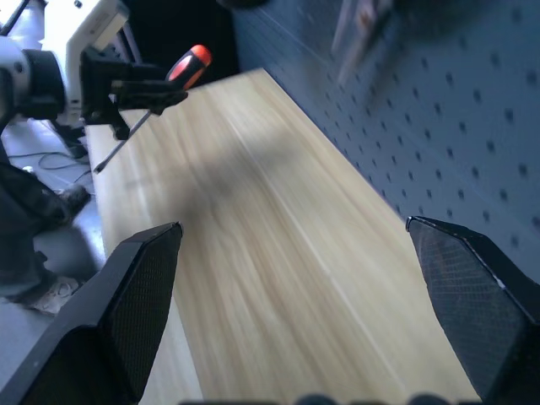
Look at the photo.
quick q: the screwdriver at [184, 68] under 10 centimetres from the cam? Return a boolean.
False
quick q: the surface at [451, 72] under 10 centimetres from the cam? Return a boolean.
False
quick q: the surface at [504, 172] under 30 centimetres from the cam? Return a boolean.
True
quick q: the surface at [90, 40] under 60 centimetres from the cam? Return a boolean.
True
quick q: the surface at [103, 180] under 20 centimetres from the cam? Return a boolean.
False
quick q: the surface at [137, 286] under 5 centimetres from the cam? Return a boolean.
False
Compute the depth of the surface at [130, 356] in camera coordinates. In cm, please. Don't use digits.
Seven centimetres
